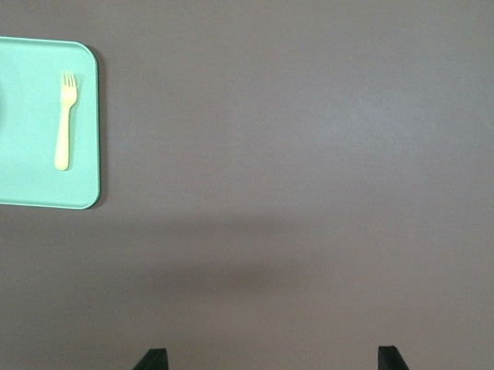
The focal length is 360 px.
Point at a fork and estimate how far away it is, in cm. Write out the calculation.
Pixel: (64, 119)
Opposite edges: (62, 170), (70, 73)
Span in the image = sqrt((70 - 62)**2 + (170 - 73)**2) = 97 px
Physical span ~ 15.7 cm
Distance = focal length * physical span / span in the image = 360 * 15.7 / 97 = 58.3 cm
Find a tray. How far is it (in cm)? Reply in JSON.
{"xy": [28, 109], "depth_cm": 57.8}
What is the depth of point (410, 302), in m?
0.616
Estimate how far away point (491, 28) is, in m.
0.535
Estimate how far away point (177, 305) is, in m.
0.632
